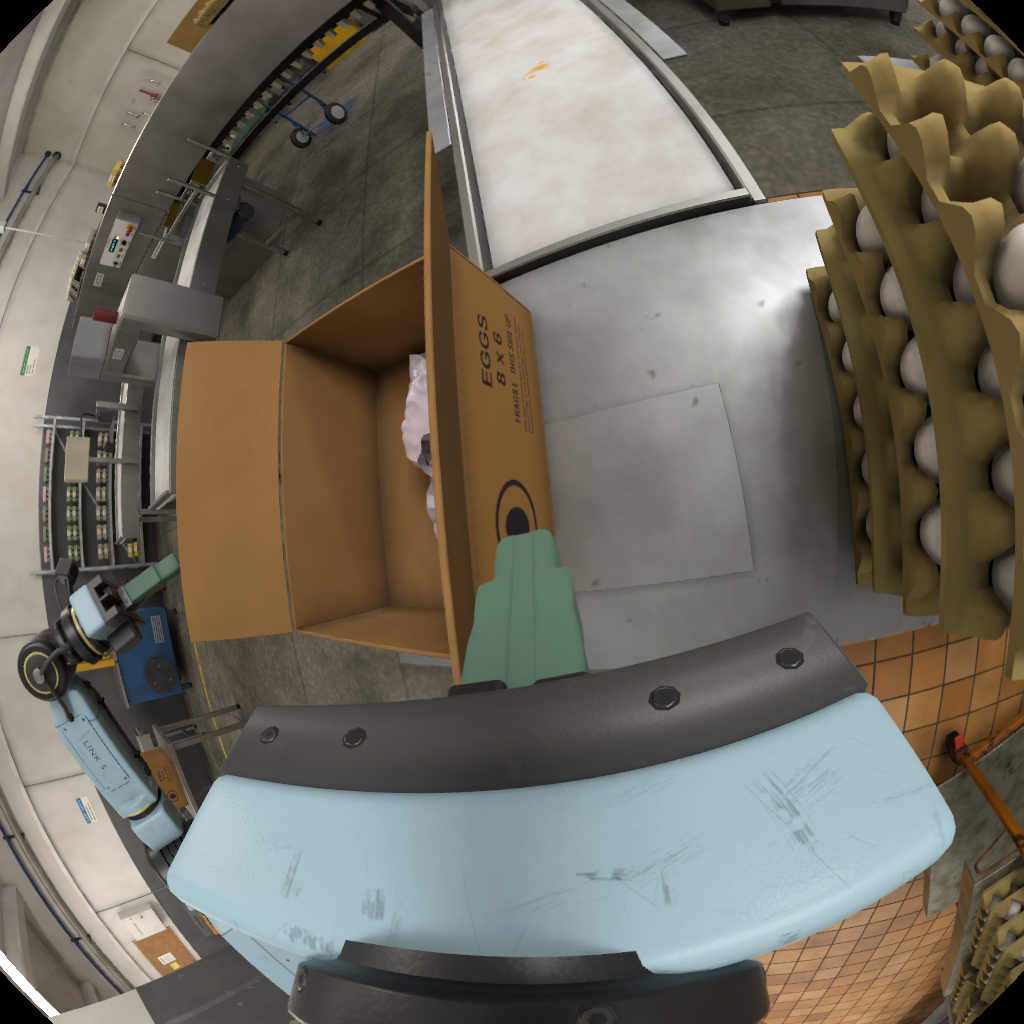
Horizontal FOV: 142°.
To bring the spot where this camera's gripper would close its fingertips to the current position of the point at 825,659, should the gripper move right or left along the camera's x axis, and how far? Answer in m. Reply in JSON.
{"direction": "right", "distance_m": 0.040}

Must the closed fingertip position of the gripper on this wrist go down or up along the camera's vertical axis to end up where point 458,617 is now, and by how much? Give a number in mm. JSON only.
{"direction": "down", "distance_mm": 31}

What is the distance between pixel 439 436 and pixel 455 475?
5.8cm

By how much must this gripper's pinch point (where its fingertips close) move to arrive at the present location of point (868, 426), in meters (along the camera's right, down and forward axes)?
(0.253, -0.079, 0.067)

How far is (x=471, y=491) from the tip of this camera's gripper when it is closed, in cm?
15.5

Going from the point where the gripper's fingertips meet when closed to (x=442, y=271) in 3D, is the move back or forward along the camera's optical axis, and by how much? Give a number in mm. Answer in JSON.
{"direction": "forward", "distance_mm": 73}

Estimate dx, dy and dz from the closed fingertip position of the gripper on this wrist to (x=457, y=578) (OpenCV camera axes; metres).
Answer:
(-0.032, 0.015, 0.041)

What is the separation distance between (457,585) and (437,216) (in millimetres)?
214

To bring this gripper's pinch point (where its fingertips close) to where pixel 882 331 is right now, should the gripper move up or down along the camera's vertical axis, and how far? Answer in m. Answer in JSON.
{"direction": "up", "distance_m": 0.124}

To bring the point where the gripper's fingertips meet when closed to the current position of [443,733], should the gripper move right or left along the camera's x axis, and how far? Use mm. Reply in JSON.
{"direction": "left", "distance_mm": 17}

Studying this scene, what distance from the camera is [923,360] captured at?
12.1cm

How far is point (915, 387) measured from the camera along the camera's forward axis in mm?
150

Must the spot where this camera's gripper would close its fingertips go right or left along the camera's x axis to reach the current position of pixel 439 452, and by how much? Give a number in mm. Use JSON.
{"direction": "left", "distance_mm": 37}

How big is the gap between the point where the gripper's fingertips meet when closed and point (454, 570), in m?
0.047

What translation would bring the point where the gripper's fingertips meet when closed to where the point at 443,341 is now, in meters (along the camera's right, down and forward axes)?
(-0.044, -0.110, 0.061)

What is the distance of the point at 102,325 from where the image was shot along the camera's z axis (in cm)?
98.0

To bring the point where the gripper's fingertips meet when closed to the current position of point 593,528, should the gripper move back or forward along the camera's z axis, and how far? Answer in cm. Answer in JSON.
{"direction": "forward", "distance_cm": 25.9}

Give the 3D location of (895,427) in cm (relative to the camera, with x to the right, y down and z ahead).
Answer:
(23.1, -5.1, 17.0)

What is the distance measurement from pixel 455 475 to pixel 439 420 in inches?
2.23

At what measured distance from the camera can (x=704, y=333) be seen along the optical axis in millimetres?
353
